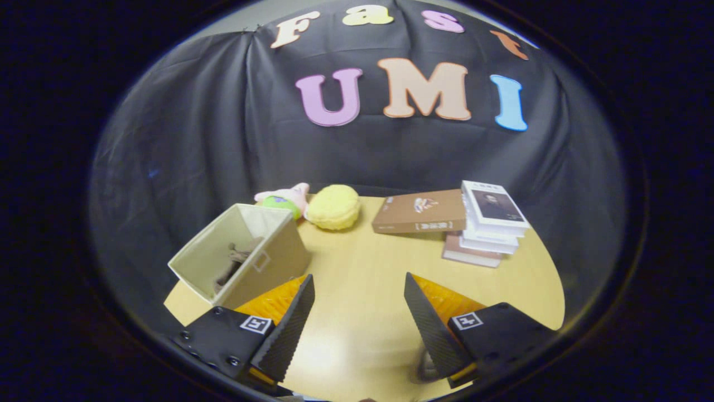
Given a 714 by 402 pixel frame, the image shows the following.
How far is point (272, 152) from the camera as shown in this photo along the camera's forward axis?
0.83m

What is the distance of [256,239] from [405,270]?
406 millimetres

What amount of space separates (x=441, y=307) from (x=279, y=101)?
99.5 cm

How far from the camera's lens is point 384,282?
1.253 ft

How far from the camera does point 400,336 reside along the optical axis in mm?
263

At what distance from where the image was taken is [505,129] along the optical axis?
1.641 feet

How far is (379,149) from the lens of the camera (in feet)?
2.39

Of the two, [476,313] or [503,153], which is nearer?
[476,313]

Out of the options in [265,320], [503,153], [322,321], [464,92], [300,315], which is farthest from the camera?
[503,153]

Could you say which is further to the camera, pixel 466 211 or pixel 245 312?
pixel 466 211

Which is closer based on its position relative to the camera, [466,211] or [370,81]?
[466,211]

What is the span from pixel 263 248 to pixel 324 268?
19.7cm

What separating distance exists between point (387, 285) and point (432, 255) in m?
0.15

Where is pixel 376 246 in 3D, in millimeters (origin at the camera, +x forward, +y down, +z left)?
(483, 119, -39)

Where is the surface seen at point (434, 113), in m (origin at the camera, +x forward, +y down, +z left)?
(0.575, -0.419, -0.279)

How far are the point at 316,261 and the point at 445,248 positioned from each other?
333mm

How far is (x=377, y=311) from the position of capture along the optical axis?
0.32 meters

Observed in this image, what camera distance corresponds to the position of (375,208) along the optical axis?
0.63m

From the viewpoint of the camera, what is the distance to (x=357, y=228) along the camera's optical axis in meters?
0.55

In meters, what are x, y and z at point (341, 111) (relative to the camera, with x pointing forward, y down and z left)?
(0.671, -0.466, 0.087)

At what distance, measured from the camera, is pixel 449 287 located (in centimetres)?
34.3

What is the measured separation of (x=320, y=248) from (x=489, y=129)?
796 millimetres

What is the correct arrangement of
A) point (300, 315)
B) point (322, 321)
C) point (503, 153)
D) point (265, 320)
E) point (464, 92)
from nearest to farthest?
point (265, 320)
point (300, 315)
point (322, 321)
point (464, 92)
point (503, 153)
